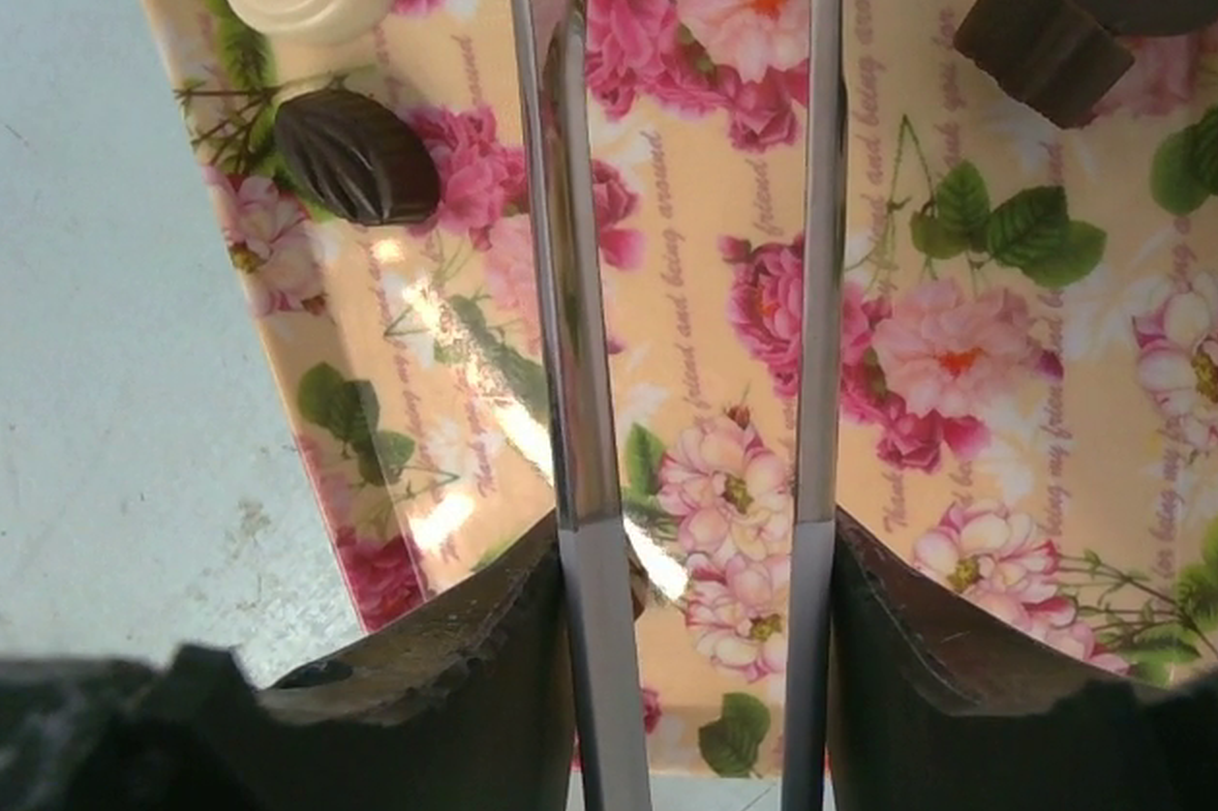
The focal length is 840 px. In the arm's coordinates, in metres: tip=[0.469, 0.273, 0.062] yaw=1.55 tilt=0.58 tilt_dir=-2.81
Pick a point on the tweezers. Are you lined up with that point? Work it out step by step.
Tweezers: at (628, 802)
Spot straight below the gripper: (744, 426)
Offset right in the picture ≈ 0.001 m
Offset up in the picture ≈ -0.021 m
Picture right, in the arm's axes = (cos(yaw), sin(yaw)) = (cos(1.55), sin(1.55)) = (0.021, 1.000)
Picture up, in the arm's axes = (-sin(yaw), cos(yaw)) = (-1.000, 0.021)
Move = offset right * picture right + offset up * picture up = 0.001 * (0.021, 1.000) + (-0.021) * (-1.000, 0.021) = (0.021, 0.001) m
Goal = tip + move = (0.469, 0.273) + (0.021, 0.001) = (0.490, 0.274) m
Length of the move = sqrt(0.021^2 + 0.001^2) = 0.021 m
Lined up (within 0.02 m)? 0.021 >= 0.02, so no
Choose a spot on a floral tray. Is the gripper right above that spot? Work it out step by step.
Floral tray: at (1065, 254)
Spot straight below the gripper: (744, 426)
Offset right in the picture ≈ 0.064 m
Offset up in the picture ≈ 0.040 m
Picture right, in the arm's axes = (cos(yaw), sin(yaw)) = (cos(1.55), sin(1.55)) = (0.021, 1.000)
Picture up, in the arm's axes = (-sin(yaw), cos(yaw)) = (-1.000, 0.021)
Move = offset right * picture right + offset up * picture up = 0.064 * (0.021, 1.000) + 0.040 * (-1.000, 0.021) = (-0.039, 0.065) m
Goal = tip + move = (0.469, 0.273) + (-0.039, 0.065) = (0.430, 0.338) m
Length of the move = sqrt((-0.039)^2 + 0.065^2) = 0.076 m
Lined up (within 0.02 m)? 0.076 >= 0.02, so no
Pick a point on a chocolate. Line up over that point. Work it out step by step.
Chocolate: at (359, 163)
Spot straight below the gripper: (744, 426)
Offset right in the picture ≈ -0.080 m
Offset up in the picture ≈ 0.059 m
Picture right, in the arm's axes = (cos(yaw), sin(yaw)) = (cos(1.55), sin(1.55)) = (0.021, 1.000)
Picture up, in the arm's axes = (-sin(yaw), cos(yaw)) = (-1.000, 0.021)
Move = offset right * picture right + offset up * picture up = -0.080 * (0.021, 1.000) + 0.059 * (-1.000, 0.021) = (-0.061, -0.079) m
Goal = tip + move = (0.469, 0.273) + (-0.061, -0.079) = (0.408, 0.194) m
Length of the move = sqrt((-0.061)^2 + (-0.079)^2) = 0.100 m
Lined up before the move (within 0.02 m)? 0.100 >= 0.02, so no
